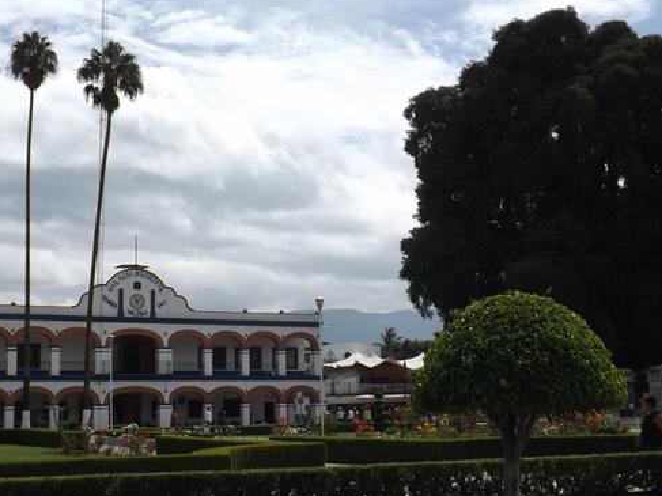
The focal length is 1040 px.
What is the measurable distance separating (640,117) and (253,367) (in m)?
26.2

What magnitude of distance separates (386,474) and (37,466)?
8.66m

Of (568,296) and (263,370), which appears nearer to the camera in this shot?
(568,296)

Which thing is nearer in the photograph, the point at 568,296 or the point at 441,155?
the point at 568,296

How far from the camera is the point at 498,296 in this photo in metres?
12.6

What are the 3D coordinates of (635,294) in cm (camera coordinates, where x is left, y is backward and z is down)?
(-1331, -4539, 202)

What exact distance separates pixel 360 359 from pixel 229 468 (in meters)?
41.1

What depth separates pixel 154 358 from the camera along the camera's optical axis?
5741 centimetres

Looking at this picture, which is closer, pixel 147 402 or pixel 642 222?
pixel 642 222

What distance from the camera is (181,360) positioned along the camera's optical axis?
5901cm

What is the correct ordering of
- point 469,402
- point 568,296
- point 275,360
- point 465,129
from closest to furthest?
point 469,402 → point 568,296 → point 465,129 → point 275,360

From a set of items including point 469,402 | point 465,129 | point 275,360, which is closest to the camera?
point 469,402

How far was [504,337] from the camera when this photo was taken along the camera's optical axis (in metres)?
11.6

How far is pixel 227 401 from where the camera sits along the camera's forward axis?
60.0 m

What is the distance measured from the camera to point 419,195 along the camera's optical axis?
181 feet

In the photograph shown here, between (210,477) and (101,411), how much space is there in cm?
4134

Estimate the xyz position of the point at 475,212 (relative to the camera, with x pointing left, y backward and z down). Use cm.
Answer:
(-711, -5120, -174)

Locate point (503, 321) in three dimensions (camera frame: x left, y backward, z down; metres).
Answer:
(-1.97, -11.82, 0.84)

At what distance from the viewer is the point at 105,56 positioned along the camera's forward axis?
4847 centimetres

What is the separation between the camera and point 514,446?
12.1 meters

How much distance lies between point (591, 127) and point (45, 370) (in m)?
30.1

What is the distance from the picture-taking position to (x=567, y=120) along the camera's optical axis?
46920 millimetres

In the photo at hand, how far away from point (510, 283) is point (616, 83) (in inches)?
411
